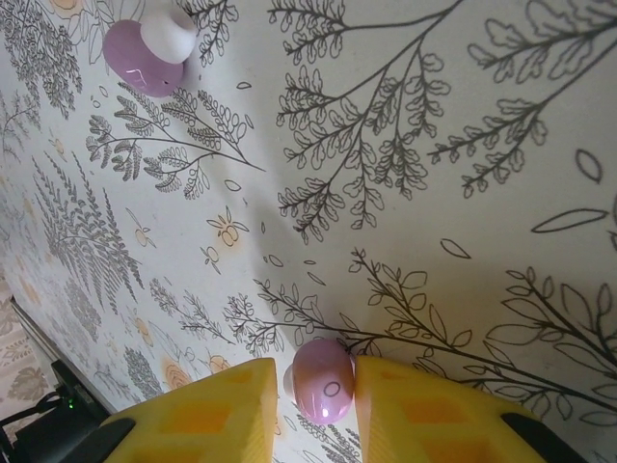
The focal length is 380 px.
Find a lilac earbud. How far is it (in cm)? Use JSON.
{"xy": [147, 53], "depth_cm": 8.7}
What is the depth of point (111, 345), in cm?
26.3
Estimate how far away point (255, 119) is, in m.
0.09
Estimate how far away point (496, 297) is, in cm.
6.5
